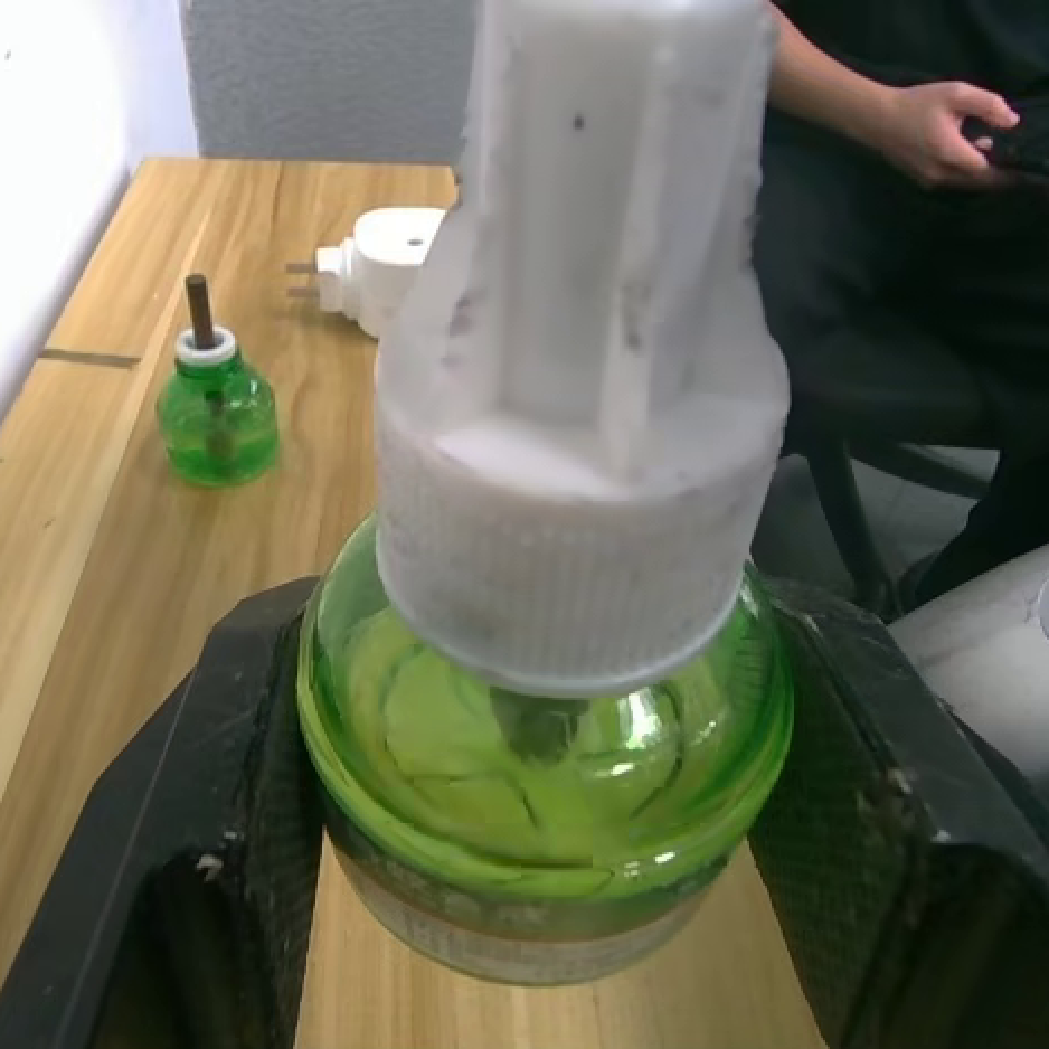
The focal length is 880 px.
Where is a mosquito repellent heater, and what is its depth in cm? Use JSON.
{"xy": [394, 256], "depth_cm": 36.9}
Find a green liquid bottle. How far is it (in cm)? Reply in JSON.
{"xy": [540, 761], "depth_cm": 6.3}
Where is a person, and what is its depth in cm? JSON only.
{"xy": [940, 135], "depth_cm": 74.7}
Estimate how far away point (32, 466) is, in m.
0.331
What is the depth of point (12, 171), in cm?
36.4
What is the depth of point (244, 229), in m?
0.461
